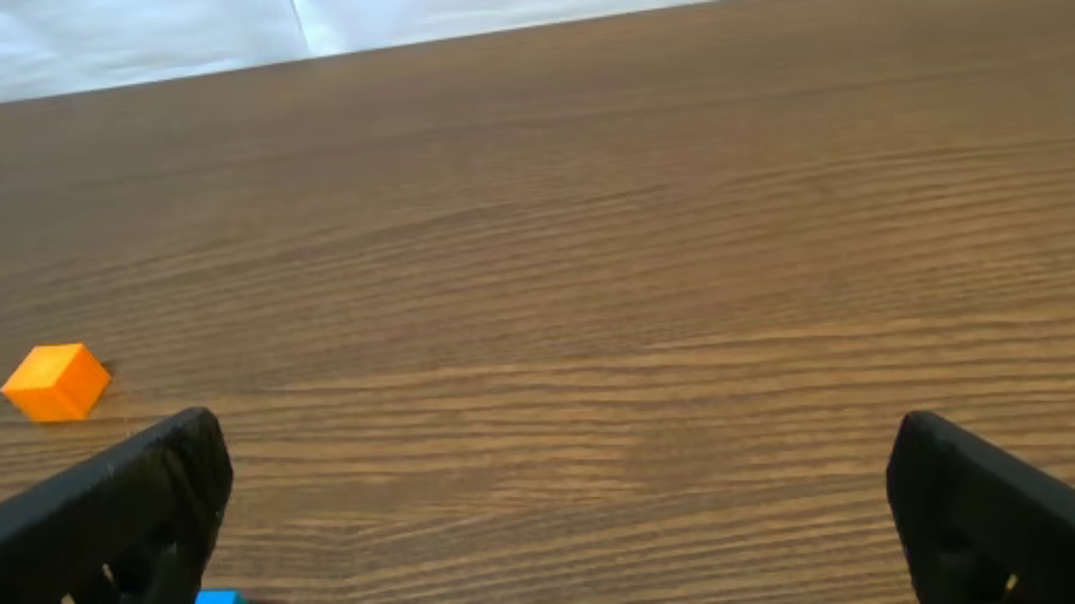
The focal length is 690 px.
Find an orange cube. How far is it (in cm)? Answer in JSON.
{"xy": [53, 386], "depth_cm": 31.5}
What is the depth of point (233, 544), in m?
0.27
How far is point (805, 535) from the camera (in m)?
0.24
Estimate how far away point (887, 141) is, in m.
0.42
